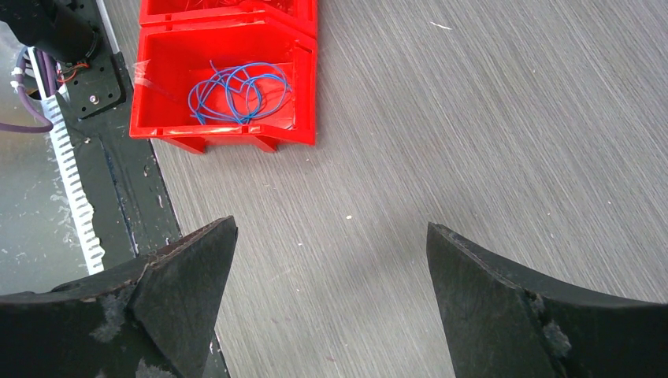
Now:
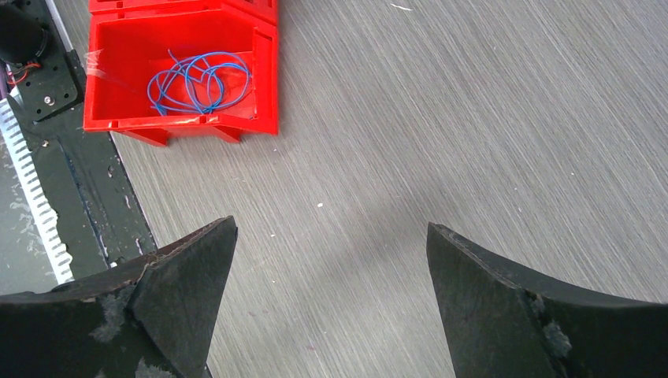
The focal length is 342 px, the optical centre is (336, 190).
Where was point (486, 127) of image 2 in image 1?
[521, 150]
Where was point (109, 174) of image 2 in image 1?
[145, 173]
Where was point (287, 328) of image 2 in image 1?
[309, 338]
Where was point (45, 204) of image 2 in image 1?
[83, 198]
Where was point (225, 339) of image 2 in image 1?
[246, 344]
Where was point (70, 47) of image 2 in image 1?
[117, 49]
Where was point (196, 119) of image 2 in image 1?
[238, 128]
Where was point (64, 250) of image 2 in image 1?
[98, 244]
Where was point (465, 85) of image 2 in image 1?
[502, 106]
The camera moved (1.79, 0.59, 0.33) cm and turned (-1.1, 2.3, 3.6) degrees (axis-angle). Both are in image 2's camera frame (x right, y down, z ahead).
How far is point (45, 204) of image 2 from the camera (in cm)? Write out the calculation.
In image 1: (83, 198)
Lens distortion: small
Corrected for the turn = (83, 198) rotated by (1.1, -2.3, -3.6) degrees = (62, 208)
Shift in x = 62 − 45 = 17 px
Pixels from centre = 62 − 336 = -274 px
Depth = (focal length × move right − pixels from centre × move ahead) / shift = (342 × 1.79 − (-274) × 0.33) / 17 = (612.18 − (-90.42)) / 17 = 702.6 / 17 = 41.3 cm
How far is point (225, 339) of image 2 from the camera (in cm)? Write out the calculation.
In image 1: (246, 344)
Lens distortion: small
Corrected for the turn = (246, 344) rotated by (1.1, -2.3, -3.6) degrees = (242, 344)
Shift in x = 242 − 225 = 17 px
Pixels from centre = 242 − 336 = -94 px
Depth = (focal length × move right − pixels from centre × move ahead) / shift = (342 × 1.79 − (-94) × 0.33) / 17 = (612.18 − (-31.02)) / 17 = 643.2 / 17 = 37.8 cm
